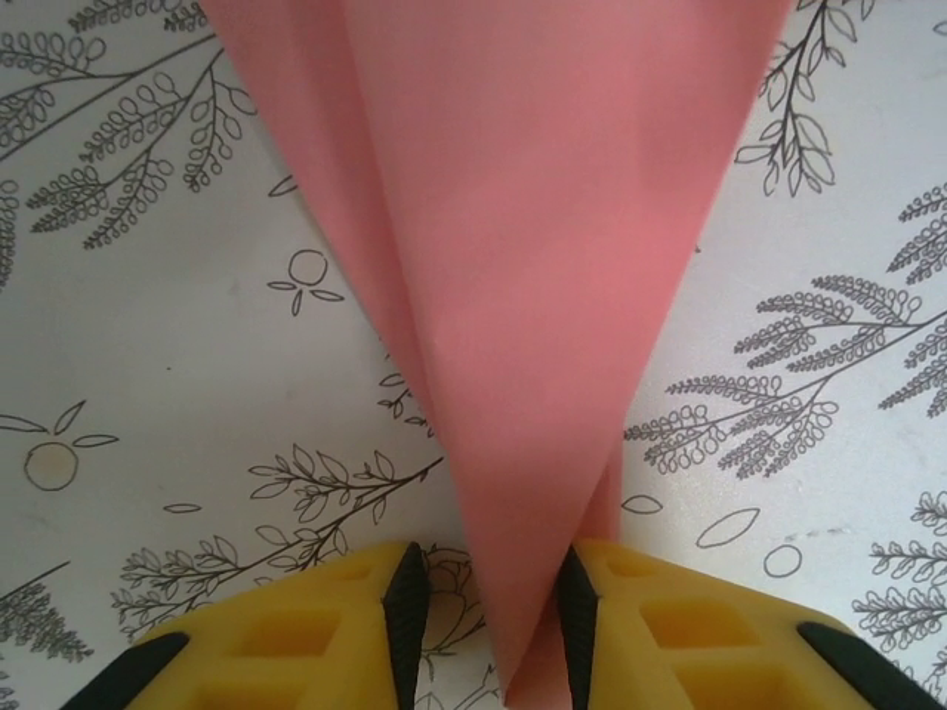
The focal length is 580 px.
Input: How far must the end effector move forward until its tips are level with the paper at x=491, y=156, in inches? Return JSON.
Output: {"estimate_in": 0.6}
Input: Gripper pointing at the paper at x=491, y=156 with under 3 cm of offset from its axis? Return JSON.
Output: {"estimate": false}
